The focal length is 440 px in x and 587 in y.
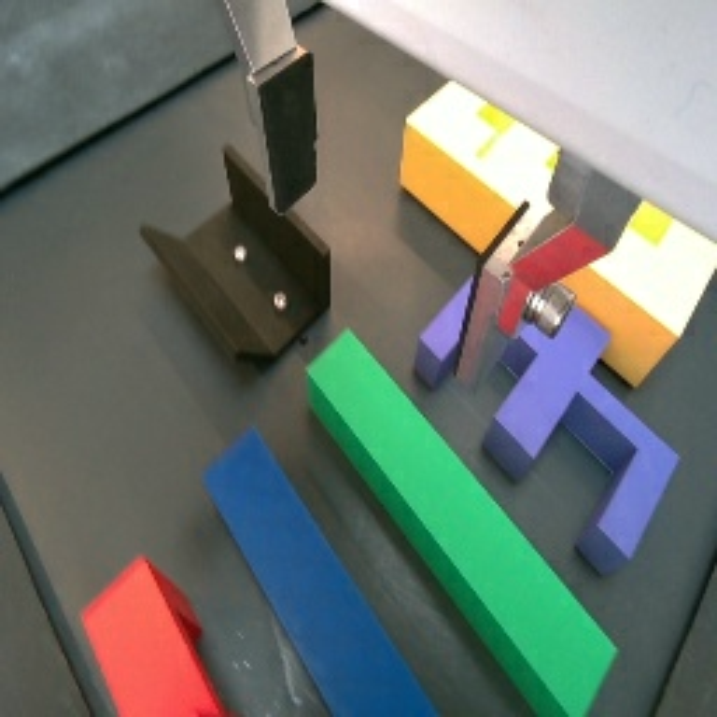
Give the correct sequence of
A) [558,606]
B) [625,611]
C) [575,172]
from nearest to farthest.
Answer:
[575,172] < [558,606] < [625,611]

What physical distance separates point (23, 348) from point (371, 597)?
0.286 meters

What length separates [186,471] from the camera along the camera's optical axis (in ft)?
0.940

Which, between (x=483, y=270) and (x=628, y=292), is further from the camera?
(x=628, y=292)

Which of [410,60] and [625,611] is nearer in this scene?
[625,611]

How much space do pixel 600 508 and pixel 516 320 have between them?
8.01 inches

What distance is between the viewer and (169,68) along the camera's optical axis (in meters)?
0.443

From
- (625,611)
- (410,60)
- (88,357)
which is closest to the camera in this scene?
(625,611)

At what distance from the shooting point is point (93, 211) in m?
0.382

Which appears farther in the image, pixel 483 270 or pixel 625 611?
pixel 625 611

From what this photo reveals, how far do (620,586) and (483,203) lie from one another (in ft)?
0.719

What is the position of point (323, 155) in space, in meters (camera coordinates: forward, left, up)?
(0.419, 0.026, 0.146)

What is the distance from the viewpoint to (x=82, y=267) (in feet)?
1.166

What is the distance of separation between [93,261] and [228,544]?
0.219 metres

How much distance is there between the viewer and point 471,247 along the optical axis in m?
0.374

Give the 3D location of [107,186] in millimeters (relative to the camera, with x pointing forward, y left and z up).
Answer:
(395, 221, 117)

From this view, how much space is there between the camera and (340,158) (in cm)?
41.8

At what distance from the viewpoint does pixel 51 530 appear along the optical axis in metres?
0.269

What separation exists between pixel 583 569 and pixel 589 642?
0.185ft

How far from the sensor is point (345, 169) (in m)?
0.412

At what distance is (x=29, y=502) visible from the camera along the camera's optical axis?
27.5 centimetres

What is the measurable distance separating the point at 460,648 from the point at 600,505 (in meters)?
0.112

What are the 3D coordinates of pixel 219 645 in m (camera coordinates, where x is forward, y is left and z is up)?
(0.245, 0.074, -0.122)
